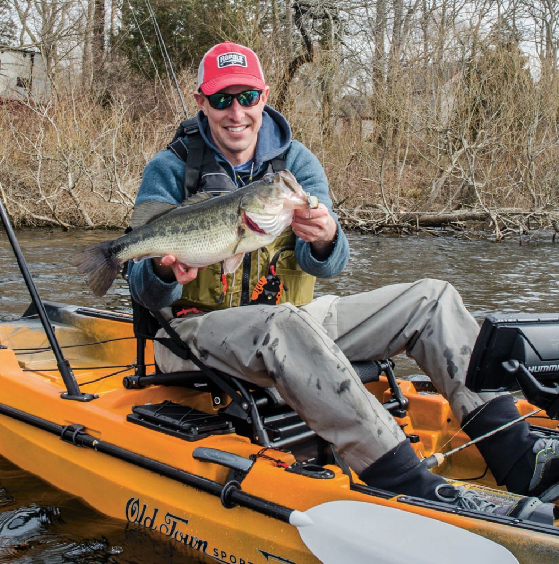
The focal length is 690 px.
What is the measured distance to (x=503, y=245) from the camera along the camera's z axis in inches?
545

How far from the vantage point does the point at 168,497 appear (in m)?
2.99

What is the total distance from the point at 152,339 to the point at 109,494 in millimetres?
748

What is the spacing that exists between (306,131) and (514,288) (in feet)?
26.0

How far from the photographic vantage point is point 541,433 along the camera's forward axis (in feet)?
9.70

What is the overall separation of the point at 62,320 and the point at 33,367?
0.54 meters

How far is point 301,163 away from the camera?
11.4 feet

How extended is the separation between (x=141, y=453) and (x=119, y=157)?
1266 cm

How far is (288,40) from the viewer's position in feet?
69.0

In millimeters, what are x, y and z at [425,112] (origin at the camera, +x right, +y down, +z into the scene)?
(3245, -3764, 15391)

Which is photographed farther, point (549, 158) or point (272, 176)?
point (549, 158)

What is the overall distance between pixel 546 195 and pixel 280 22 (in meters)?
11.1

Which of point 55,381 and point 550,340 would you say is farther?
point 55,381

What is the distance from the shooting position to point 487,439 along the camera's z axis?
2.95 metres

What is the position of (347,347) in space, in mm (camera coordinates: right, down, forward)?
(321, 309, 3266)

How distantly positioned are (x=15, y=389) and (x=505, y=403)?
250 centimetres

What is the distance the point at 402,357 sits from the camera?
21.1 feet

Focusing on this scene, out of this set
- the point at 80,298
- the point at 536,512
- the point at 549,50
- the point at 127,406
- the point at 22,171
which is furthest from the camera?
the point at 549,50

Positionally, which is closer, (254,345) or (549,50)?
(254,345)

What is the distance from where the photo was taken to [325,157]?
16188mm

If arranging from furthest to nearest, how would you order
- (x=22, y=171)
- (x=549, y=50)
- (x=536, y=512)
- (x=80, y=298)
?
(x=549, y=50) → (x=22, y=171) → (x=80, y=298) → (x=536, y=512)

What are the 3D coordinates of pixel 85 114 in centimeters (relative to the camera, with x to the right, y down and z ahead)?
(-410, -352, 1465)

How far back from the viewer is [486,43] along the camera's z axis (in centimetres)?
1562
